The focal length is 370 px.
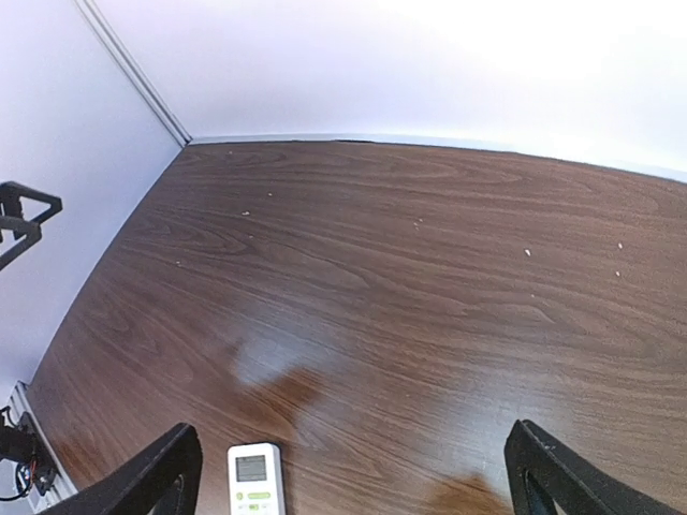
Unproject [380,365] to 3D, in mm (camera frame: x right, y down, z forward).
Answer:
(32, 110, 353)

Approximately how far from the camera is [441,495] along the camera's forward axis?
26.3 cm

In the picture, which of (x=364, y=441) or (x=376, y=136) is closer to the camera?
(x=364, y=441)

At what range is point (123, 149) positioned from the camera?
2.353 ft

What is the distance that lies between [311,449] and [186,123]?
797 millimetres

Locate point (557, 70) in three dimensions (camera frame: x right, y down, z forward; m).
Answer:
(0.256, -0.227, 0.356)

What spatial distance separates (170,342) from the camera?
0.459 meters

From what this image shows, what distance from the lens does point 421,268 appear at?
0.402 meters

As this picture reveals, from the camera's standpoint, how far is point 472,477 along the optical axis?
263mm

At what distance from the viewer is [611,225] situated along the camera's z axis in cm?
34.6

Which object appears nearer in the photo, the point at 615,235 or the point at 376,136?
the point at 615,235

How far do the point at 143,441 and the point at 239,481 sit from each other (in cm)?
17.6

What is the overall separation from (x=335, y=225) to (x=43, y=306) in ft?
2.136

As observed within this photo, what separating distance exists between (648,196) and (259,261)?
1.727ft

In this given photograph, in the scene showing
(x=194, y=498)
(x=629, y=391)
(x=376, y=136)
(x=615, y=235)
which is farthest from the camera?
(x=376, y=136)

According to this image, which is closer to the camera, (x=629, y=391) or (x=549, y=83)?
(x=629, y=391)

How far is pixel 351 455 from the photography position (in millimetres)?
309

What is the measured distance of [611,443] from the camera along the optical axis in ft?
0.762

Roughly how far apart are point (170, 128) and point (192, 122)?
0.073m

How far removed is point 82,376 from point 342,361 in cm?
47.4

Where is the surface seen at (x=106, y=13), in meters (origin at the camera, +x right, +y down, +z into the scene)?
(-0.532, -0.533, 0.553)

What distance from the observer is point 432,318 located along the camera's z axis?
36.4cm

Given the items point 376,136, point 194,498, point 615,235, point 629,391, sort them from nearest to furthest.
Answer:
point 194,498
point 629,391
point 615,235
point 376,136
